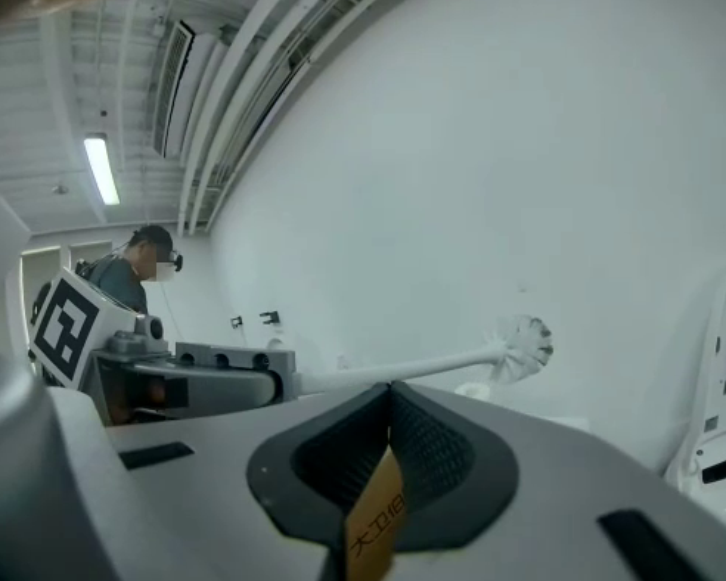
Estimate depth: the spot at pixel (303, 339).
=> 1.533 m.
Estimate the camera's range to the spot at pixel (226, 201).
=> 2.413 m.
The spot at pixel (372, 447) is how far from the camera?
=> 0.098 m.
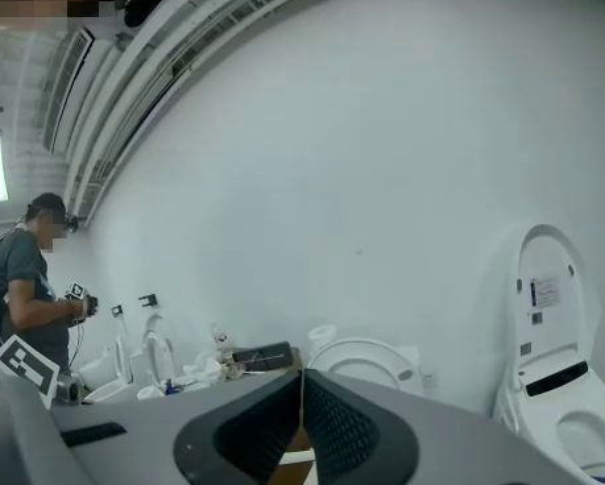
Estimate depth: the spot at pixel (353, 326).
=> 0.782 m.
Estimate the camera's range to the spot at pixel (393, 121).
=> 0.721 m.
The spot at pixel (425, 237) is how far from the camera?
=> 0.679 m.
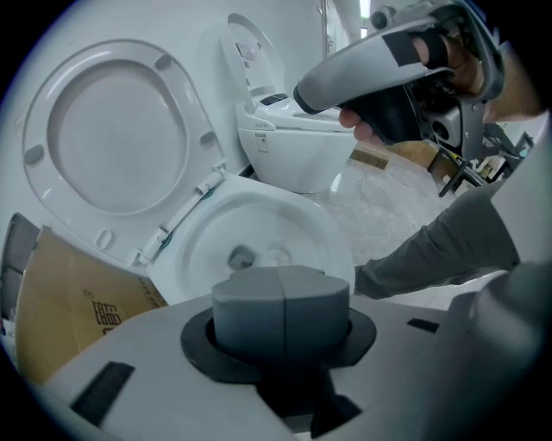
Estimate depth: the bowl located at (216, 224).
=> 0.359 m.
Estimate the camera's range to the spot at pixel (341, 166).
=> 0.665 m.
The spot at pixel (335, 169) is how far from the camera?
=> 0.667 m.
